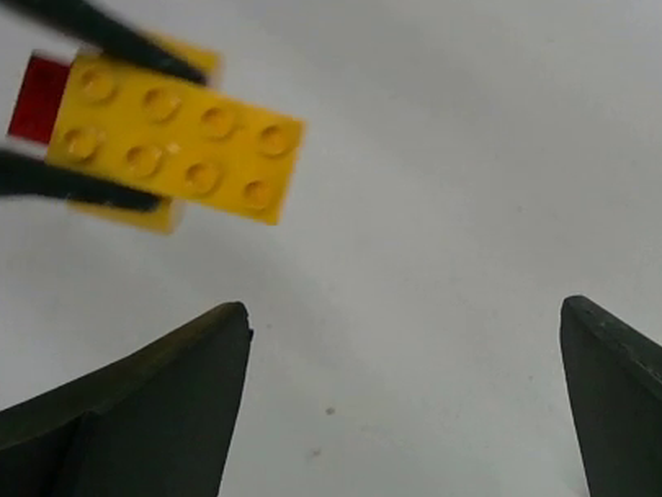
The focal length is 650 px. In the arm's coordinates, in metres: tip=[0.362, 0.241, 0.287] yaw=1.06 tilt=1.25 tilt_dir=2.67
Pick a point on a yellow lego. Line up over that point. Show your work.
Yellow lego: pixel (149, 131)
Spot straight below the gripper: (481, 416)
Error right in the picture ~ -0.071 m
Error up in the picture ~ 0.055 m
Picture right, in the arm's axes = (cos(yaw), sin(yaw)) = (cos(1.06), sin(1.06)) = (0.489, 0.872)
Picture up, in the arm's axes = (-sin(yaw), cos(yaw)) = (-0.872, 0.489)
Move = error right * picture right + error up * picture up = -0.071 * (0.489, 0.872) + 0.055 * (-0.872, 0.489) = (-0.083, -0.035) m
New position = tip + move = (0.362, 0.241) + (-0.083, -0.035) = (0.279, 0.206) m
Distance to move = sqrt((-0.083)**2 + (-0.035)**2) = 0.090 m
Lined up to begin with (within 0.02 m)? 0.090 >= 0.02, so no
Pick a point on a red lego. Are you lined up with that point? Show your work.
Red lego: pixel (36, 110)
Spot straight below the gripper: (481, 416)
Error right in the picture ~ -0.129 m
Error up in the picture ~ 0.080 m
Picture right, in the arm's axes = (cos(yaw), sin(yaw)) = (cos(1.06), sin(1.06)) = (0.489, 0.872)
Picture up, in the arm's axes = (-sin(yaw), cos(yaw)) = (-0.872, 0.489)
Move = error right * picture right + error up * picture up = -0.129 * (0.489, 0.872) + 0.080 * (-0.872, 0.489) = (-0.133, -0.073) m
New position = tip + move = (0.362, 0.241) + (-0.133, -0.073) = (0.229, 0.168) m
Distance to move = sqrt((-0.133)**2 + (-0.073)**2) = 0.152 m
Lined up (within 0.02 m)? 0.152 >= 0.02, so no
